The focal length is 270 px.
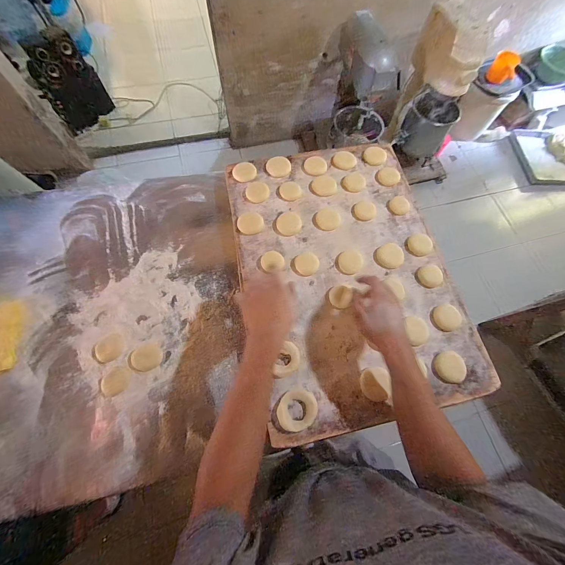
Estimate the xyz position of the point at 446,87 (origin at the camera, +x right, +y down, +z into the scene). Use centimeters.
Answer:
(82.0, -96.8, 132.1)

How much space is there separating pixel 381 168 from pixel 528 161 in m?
2.31

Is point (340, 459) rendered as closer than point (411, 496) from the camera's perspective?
No

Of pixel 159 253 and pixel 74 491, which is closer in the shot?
pixel 74 491

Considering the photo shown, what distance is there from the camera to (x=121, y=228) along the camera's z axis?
64.3 centimetres

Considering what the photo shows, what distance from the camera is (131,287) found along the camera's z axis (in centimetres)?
58.5

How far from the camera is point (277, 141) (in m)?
1.92

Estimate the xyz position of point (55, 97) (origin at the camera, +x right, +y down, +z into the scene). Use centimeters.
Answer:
(-139.0, -113.6, 174.0)

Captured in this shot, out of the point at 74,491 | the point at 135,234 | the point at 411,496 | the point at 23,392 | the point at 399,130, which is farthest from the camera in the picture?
the point at 399,130

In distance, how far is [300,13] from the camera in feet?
4.64

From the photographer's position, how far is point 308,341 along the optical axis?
0.51 meters

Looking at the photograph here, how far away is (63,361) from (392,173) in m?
0.80

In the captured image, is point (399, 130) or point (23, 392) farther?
point (399, 130)

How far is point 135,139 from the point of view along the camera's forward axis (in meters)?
2.01

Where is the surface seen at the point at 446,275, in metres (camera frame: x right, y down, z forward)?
(0.353, -0.015, 0.568)

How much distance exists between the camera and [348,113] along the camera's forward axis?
155.0 centimetres

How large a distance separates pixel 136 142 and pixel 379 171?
200.8 cm

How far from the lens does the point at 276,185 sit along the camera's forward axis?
64.9cm

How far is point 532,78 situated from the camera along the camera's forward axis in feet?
5.86

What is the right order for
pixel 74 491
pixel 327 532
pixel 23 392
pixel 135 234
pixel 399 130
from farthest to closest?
pixel 399 130
pixel 135 234
pixel 23 392
pixel 74 491
pixel 327 532

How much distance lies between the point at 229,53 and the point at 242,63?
0.338 ft

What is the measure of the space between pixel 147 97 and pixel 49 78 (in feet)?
1.83

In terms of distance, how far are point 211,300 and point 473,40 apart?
158.5 cm
